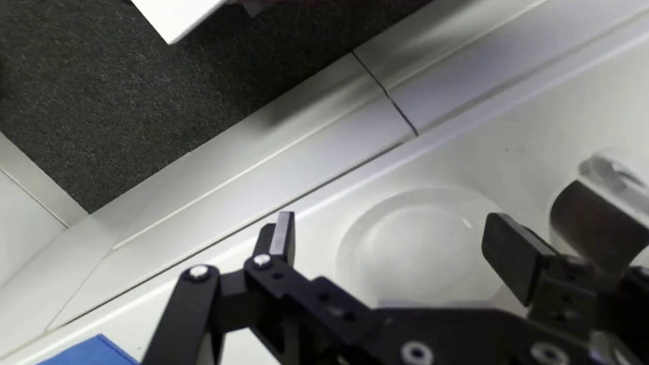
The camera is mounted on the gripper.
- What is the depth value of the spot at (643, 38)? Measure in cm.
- It's about 28.4 centimetres away.
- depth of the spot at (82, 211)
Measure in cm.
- Somewhere near 148.0 centimetres.
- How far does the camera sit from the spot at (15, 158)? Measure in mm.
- I'd estimate 1365 millimetres.
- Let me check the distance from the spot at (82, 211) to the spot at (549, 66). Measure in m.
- About 1.700 metres apart.
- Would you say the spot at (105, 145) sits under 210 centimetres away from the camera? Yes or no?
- Yes.
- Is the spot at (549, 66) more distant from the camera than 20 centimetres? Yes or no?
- Yes.
